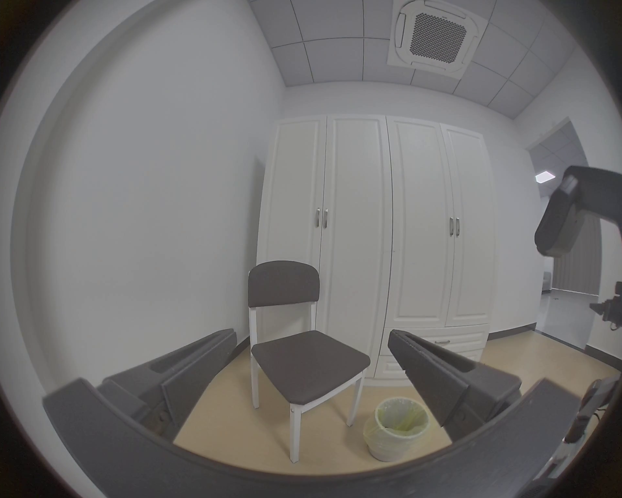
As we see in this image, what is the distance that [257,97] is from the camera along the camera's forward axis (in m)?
1.130

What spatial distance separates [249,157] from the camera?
118.4cm

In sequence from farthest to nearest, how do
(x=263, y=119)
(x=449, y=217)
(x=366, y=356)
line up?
(x=263, y=119) → (x=449, y=217) → (x=366, y=356)

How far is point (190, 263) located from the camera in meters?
0.752

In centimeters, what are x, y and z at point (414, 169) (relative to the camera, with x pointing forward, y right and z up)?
(85.9, 62.0, 47.6)

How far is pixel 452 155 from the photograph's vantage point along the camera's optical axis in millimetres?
804

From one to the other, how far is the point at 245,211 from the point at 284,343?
0.966 meters

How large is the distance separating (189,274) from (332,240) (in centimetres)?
79.1

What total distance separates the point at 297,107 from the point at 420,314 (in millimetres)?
2274

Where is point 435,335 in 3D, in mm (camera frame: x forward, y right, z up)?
(800, 747, -518)

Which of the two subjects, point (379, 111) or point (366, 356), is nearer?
point (366, 356)

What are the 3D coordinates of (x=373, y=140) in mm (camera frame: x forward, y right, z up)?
(908, 391, 677)

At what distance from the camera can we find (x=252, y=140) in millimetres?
1195

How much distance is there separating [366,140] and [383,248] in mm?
680

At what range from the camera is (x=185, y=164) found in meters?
0.650

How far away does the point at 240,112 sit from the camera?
3.189ft

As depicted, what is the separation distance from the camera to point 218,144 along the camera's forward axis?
2.790 feet

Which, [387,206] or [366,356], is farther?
[387,206]

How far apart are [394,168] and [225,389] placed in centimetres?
166.1

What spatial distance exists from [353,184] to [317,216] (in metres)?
0.282

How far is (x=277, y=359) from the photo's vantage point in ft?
1.849

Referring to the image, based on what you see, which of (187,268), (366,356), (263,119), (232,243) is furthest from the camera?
(263,119)

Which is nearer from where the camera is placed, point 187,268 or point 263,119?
point 187,268
